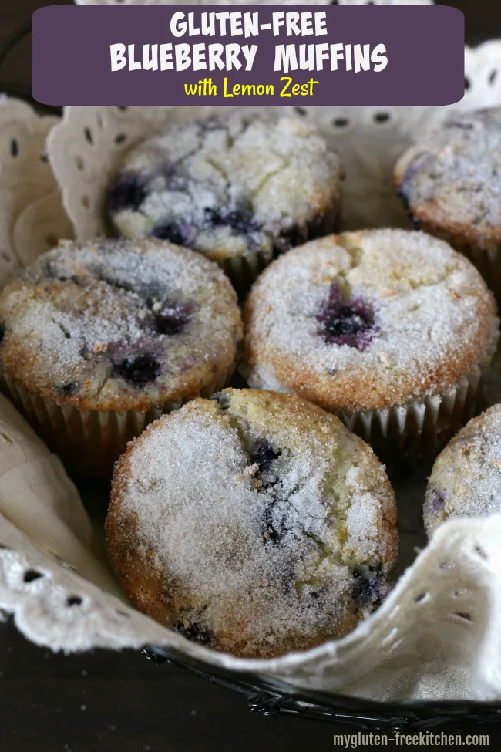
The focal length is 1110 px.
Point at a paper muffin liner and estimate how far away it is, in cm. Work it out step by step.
Pixel: (415, 416)
Edges: (250, 386), (479, 402)
Apparent size = sqrt((479 - 250)**2 + (402 - 386)**2) = 230 px
Real size ~ 6.3 cm
Distance from the camera = focal length * real size / apparent size = 1110 * 6.3 / 230 = 30.4 cm
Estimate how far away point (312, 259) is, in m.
0.320
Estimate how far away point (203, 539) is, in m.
0.262
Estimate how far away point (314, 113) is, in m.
0.384
